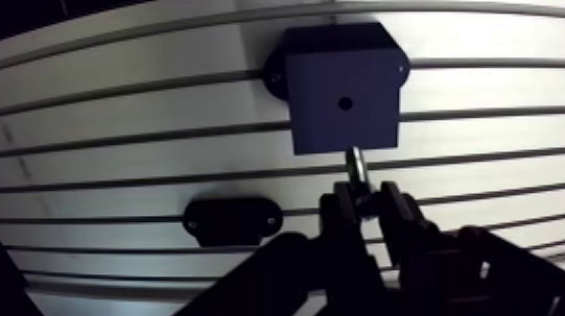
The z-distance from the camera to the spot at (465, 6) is 29 centimetres.
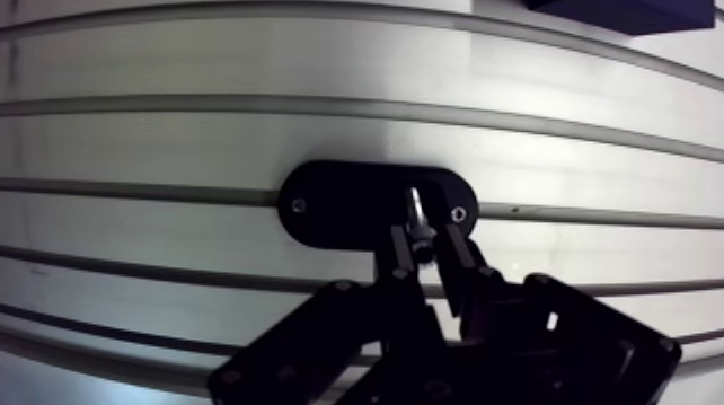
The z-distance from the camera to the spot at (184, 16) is 20 centimetres.
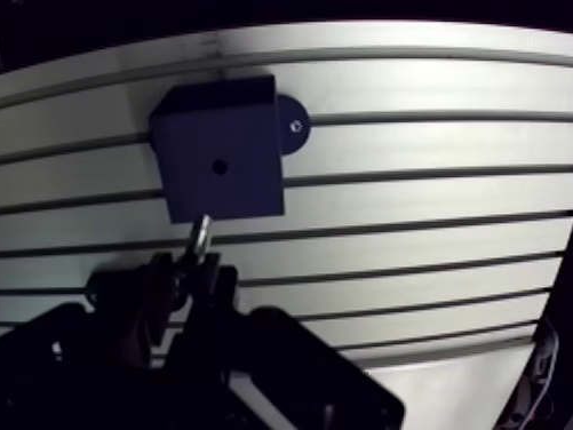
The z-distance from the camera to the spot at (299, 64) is 30 centimetres.
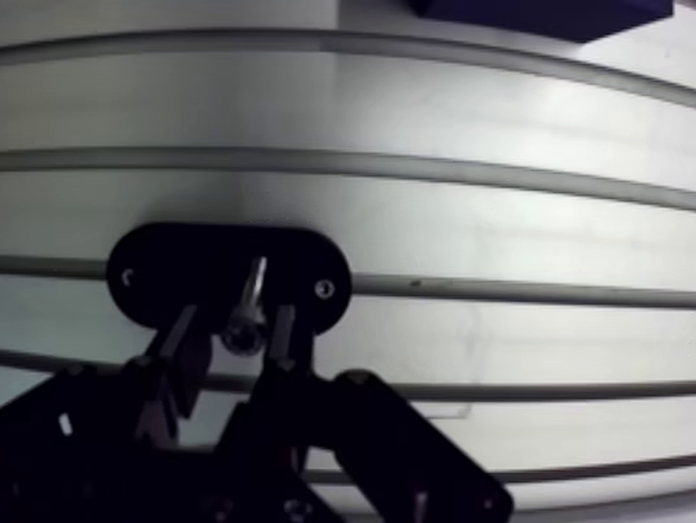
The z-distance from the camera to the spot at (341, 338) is 23 centimetres.
